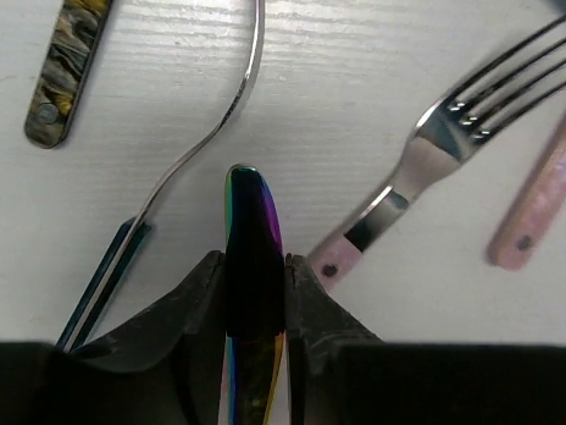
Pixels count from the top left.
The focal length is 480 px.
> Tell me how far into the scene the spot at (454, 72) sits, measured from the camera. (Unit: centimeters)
About 16.6 cm.
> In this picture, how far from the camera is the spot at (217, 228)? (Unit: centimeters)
17.1 cm from the camera.
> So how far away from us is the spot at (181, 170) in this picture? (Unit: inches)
Approximately 6.4 in.
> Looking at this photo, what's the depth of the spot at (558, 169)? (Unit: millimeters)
I'd say 171 mm.
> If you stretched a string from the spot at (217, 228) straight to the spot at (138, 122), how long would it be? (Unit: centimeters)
Just about 4.5 cm.
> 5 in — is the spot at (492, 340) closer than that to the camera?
nope
